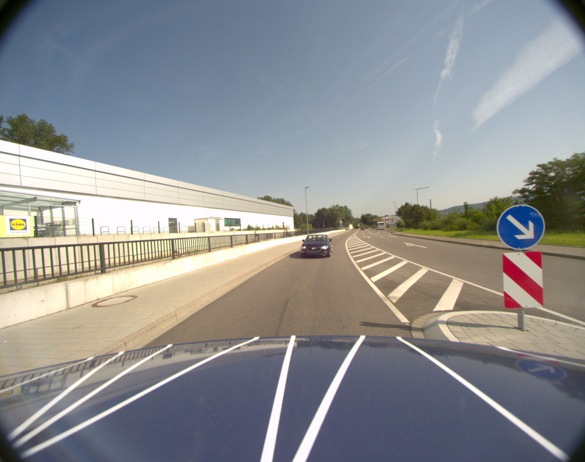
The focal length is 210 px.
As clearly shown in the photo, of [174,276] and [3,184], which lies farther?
[3,184]

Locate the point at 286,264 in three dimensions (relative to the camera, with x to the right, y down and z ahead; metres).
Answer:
(-0.36, 1.63, 10.65)

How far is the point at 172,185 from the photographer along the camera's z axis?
25397mm

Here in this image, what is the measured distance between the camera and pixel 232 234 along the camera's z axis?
95.3 ft

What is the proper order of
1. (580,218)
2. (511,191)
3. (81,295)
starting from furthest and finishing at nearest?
(511,191)
(580,218)
(81,295)

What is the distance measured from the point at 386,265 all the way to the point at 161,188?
25.6 metres

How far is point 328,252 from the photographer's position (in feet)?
41.4

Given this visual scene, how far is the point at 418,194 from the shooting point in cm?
5193

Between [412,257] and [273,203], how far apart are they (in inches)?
1646

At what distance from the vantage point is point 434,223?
3431 cm

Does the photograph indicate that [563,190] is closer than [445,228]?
Yes

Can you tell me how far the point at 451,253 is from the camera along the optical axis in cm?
1195

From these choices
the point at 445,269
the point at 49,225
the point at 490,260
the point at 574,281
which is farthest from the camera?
the point at 49,225

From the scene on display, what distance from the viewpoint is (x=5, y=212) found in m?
13.9

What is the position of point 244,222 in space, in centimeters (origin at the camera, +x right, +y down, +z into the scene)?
(-949, -205, 3929)

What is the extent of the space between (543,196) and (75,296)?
32208 mm

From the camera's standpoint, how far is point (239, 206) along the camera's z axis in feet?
124

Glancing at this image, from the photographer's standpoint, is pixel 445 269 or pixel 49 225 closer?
pixel 445 269

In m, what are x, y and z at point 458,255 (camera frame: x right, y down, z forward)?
(8.70, 1.20, 10.85)

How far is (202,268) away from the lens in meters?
9.03

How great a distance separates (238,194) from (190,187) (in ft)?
34.6

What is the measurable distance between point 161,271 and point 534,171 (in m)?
30.8

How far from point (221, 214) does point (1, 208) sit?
2128cm
